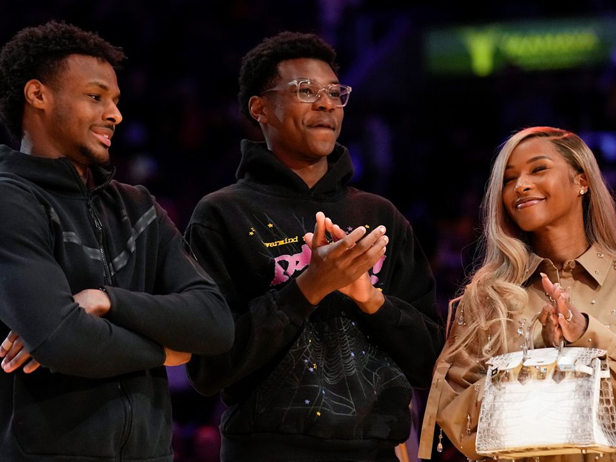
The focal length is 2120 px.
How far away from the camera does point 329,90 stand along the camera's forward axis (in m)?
8.17

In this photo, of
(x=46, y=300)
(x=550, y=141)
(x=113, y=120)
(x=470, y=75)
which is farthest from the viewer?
(x=470, y=75)

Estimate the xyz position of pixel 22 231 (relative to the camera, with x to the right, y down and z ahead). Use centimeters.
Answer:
(-79, 0, 587)

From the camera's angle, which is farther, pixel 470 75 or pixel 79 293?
pixel 470 75

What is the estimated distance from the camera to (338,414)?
722 cm

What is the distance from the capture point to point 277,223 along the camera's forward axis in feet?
25.5

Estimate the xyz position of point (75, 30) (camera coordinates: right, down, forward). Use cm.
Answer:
(-75, -64, 678)

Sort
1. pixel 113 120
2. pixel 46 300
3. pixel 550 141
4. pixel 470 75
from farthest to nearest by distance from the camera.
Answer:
1. pixel 470 75
2. pixel 550 141
3. pixel 113 120
4. pixel 46 300

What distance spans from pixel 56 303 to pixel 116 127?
1692 cm

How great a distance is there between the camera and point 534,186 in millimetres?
8023

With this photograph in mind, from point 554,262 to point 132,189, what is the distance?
1.92 meters

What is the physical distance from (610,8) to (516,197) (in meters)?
19.1

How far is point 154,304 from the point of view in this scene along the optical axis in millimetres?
6047

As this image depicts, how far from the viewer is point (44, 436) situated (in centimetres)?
581

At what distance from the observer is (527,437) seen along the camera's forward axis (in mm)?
6609

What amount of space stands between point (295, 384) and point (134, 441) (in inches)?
55.5

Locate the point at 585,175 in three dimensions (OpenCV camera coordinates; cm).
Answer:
(108, -22, 823)

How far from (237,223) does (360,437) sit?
939 millimetres

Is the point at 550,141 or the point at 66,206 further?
the point at 550,141

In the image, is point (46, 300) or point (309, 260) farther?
point (309, 260)

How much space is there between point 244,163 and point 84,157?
1.62 m

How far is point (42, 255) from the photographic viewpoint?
19.3 ft

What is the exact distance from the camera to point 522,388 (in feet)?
22.4
